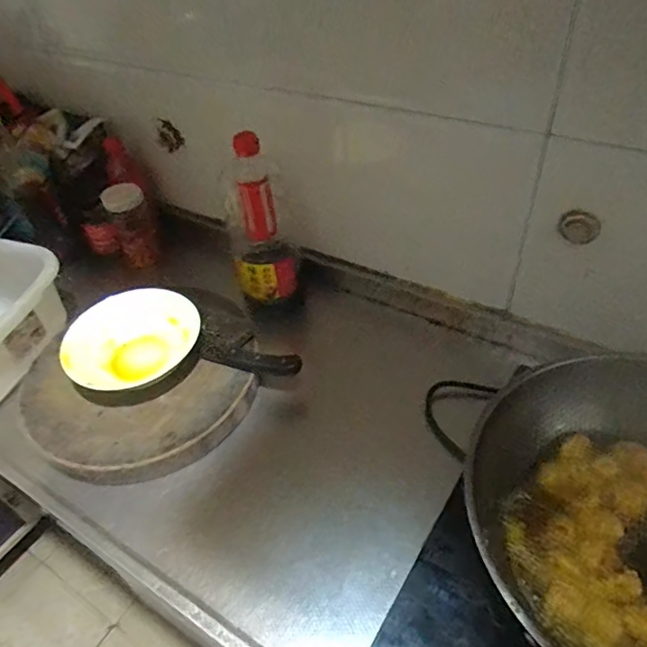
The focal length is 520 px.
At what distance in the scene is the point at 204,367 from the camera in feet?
2.373

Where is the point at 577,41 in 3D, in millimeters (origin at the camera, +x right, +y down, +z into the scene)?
(251, -279, 518)

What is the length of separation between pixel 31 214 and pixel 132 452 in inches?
20.30

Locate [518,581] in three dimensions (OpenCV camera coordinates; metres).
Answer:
(0.165, 0.218, 0.444)

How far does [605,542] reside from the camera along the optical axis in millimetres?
471

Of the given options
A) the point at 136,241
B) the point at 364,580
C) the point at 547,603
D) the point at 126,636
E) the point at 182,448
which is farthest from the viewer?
the point at 126,636

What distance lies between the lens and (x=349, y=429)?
2.303ft

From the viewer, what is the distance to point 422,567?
488 mm

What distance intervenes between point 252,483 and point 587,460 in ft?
1.258

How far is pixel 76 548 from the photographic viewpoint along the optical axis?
4.357 ft

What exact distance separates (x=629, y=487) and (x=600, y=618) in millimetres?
128

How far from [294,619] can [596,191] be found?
1.884 feet

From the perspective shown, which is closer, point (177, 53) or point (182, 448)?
point (182, 448)

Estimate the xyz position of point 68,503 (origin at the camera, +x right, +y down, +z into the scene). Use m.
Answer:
(-0.317, 0.224, 0.654)

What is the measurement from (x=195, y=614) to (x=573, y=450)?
429mm

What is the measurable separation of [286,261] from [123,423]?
0.323 metres

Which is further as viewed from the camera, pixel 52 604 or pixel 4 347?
pixel 52 604

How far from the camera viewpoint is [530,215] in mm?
648

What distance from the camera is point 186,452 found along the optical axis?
0.669 meters

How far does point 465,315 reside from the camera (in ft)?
2.572

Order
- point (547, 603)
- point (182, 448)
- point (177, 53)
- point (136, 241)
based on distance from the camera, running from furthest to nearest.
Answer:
point (177, 53), point (136, 241), point (182, 448), point (547, 603)

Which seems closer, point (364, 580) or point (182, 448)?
point (364, 580)

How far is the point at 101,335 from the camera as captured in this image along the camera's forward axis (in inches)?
29.78
